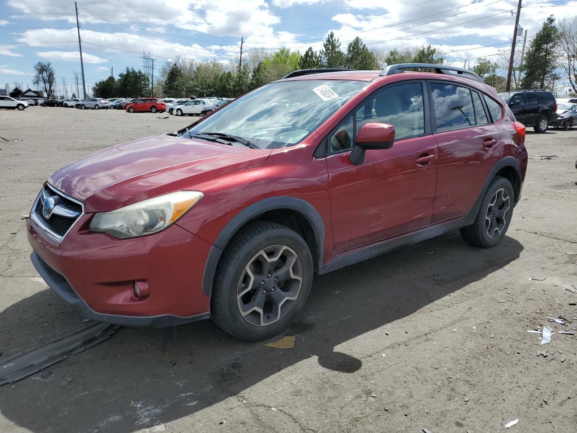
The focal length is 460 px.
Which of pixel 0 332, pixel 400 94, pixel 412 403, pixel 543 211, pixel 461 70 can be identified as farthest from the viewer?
pixel 543 211

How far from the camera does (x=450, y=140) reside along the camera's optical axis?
4082 millimetres

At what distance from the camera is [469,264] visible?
179 inches

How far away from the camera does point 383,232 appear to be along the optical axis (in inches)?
145

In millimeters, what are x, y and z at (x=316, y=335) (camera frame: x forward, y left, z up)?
(3172, -192, -826)

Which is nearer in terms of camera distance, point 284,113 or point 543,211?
point 284,113

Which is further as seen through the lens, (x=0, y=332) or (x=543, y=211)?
(x=543, y=211)

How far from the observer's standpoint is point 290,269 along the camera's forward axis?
3111mm

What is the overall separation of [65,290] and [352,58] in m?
61.9

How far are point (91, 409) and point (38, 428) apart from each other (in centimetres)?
25

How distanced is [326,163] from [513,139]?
2664 millimetres

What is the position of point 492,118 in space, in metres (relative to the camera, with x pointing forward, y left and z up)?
(4.70, -2.09, 1.00)

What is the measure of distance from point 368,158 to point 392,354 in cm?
141

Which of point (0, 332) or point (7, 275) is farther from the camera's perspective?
point (7, 275)

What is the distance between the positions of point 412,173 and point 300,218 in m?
1.14

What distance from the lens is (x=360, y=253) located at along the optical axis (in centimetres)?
358

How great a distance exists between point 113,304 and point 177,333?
685 mm

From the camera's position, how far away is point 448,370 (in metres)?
2.79

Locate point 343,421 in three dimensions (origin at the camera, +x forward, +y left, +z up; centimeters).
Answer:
(235, -28, -105)

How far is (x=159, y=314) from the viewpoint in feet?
8.64

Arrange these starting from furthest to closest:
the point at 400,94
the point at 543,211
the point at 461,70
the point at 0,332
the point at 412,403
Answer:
the point at 543,211, the point at 461,70, the point at 400,94, the point at 0,332, the point at 412,403

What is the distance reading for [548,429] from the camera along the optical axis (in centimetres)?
233

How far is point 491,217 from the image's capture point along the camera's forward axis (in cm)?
480
